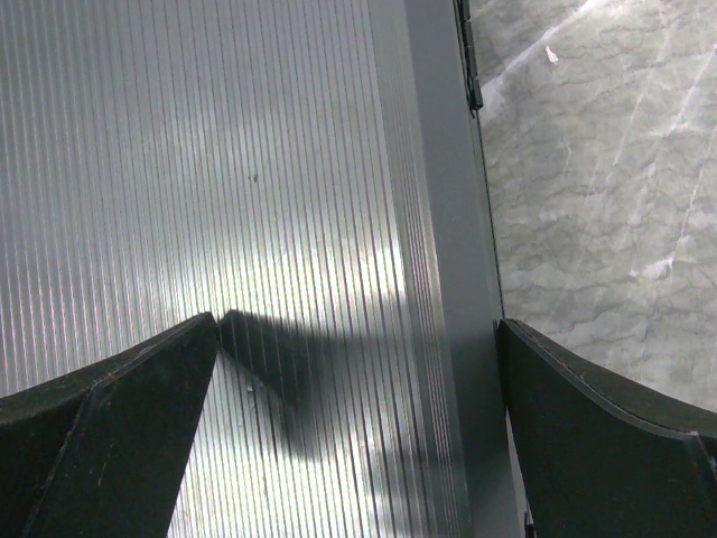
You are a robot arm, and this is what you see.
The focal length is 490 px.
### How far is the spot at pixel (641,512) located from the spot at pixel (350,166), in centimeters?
10.3 centimeters.

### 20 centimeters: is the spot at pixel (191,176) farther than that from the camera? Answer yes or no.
No.

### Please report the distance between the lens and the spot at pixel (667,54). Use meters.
0.194 meters.

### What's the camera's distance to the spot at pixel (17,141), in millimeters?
187 millimeters.

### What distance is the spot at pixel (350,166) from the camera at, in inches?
5.4 inches.

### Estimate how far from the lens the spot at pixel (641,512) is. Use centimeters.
6.7 centimeters.

